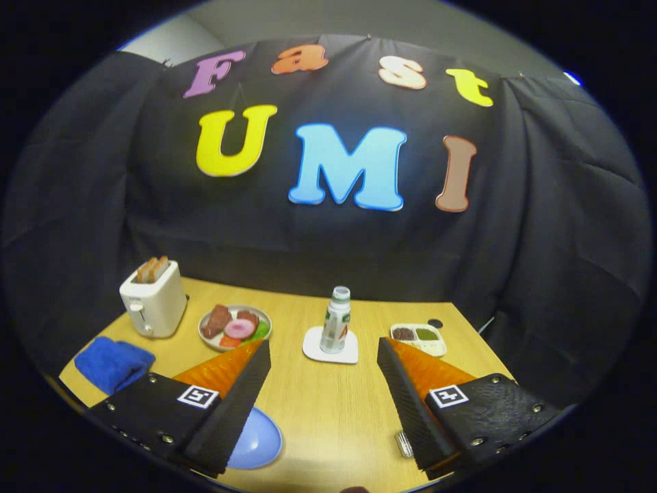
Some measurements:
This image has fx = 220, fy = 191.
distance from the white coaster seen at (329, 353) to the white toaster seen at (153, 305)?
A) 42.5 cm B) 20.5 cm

A) 42.5 cm

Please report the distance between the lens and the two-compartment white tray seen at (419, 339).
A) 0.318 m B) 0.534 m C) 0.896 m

B) 0.534 m

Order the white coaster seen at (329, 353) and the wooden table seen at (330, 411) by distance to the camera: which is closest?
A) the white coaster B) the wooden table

B) the wooden table

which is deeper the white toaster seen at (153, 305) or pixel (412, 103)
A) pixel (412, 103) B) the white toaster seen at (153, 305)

A) pixel (412, 103)

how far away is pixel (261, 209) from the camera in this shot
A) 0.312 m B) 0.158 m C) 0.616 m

C) 0.616 m

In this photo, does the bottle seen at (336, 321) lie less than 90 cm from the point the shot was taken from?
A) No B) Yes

B) Yes

